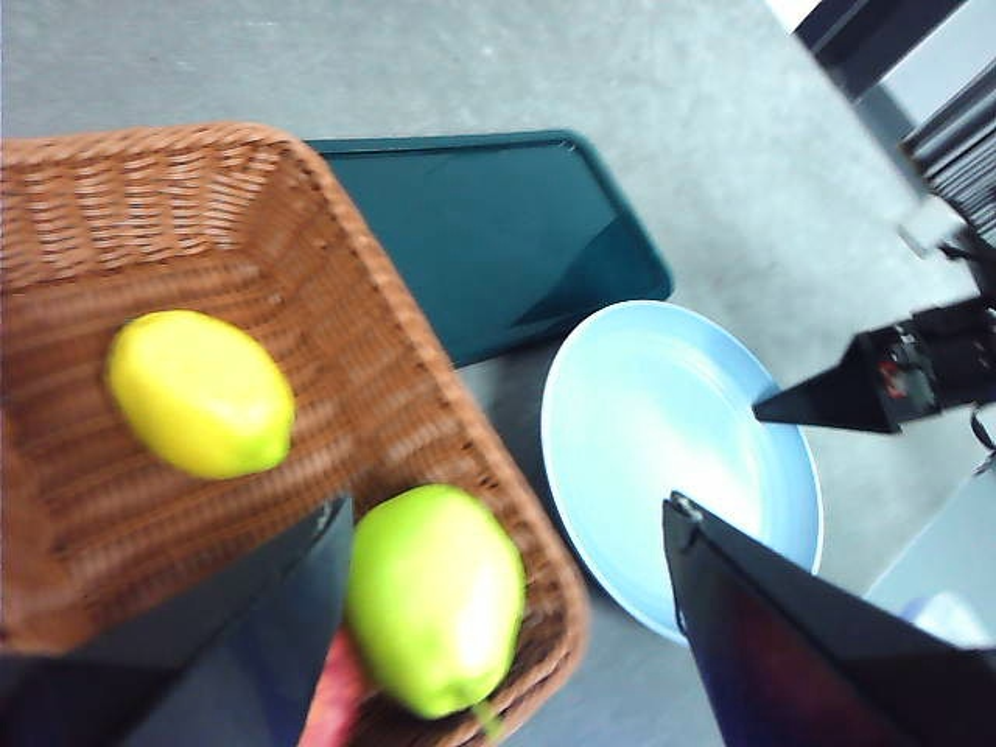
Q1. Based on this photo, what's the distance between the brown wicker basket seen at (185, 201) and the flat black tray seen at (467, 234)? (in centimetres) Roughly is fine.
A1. About 18 centimetres.

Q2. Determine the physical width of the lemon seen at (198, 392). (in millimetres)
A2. Just about 79 millimetres.

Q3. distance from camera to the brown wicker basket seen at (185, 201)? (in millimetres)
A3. Depth: 342 millimetres.

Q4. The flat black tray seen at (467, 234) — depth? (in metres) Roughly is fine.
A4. 0.46 metres or so.

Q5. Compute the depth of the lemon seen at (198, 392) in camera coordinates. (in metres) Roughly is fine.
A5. That's 0.27 metres.

